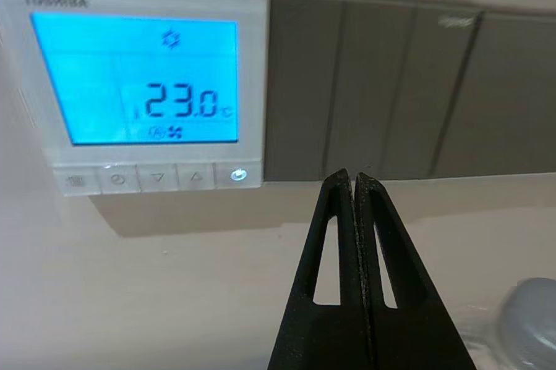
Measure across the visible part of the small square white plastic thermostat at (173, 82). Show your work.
Physical span ≈ 8.8 cm
Edges: (14, 82), (265, 82)
Span in the image = 265 - 14 = 251 px
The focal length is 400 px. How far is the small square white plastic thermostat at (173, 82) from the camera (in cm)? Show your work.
Depth = focal length · physical span / span in the image = 400 · 8.8 / 251 = 14.0 cm
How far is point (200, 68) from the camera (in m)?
0.150
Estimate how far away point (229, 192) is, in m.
0.210
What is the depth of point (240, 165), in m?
0.179
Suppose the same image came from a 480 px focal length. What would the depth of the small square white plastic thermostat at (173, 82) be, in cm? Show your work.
Depth = focal length · physical span / span in the image = 480 · 8.8 / 251 = 16.8 cm
